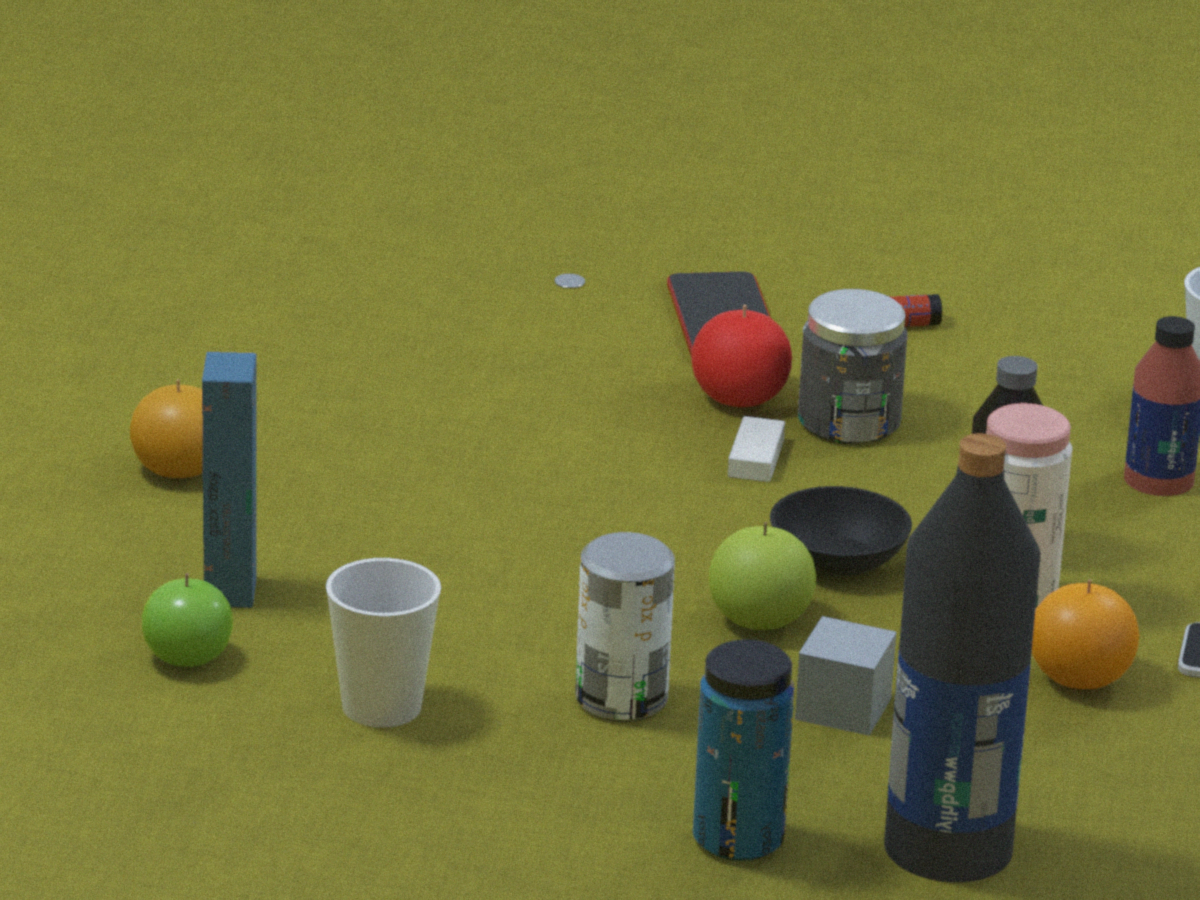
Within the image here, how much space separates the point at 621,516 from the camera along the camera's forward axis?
3429 mm

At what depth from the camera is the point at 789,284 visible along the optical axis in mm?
3797

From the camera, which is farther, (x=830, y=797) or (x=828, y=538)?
(x=828, y=538)

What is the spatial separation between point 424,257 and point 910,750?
992 millimetres

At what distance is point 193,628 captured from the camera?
317.4 centimetres

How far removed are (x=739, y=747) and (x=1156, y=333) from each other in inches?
25.86

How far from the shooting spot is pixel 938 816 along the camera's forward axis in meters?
2.976

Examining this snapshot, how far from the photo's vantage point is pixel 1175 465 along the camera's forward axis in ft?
11.406

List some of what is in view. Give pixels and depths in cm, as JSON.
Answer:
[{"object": "bottle", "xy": [963, 676], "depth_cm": 292.3}, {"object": "jar", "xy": [743, 750], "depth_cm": 296.5}]

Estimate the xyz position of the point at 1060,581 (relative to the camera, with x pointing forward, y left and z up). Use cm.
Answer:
(336.4, -34.8, -9.9)

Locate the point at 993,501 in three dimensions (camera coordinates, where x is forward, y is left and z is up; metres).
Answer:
(2.890, -0.255, -0.033)

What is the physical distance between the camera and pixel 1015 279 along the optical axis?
12.538ft

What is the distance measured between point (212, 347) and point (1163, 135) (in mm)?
969

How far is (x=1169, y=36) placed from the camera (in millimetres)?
4307

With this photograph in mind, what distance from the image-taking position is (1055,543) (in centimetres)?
328.5

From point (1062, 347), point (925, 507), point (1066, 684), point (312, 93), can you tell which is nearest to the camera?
point (1066, 684)

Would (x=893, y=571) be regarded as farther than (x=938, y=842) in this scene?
Yes

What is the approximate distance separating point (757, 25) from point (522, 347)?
73.2 centimetres
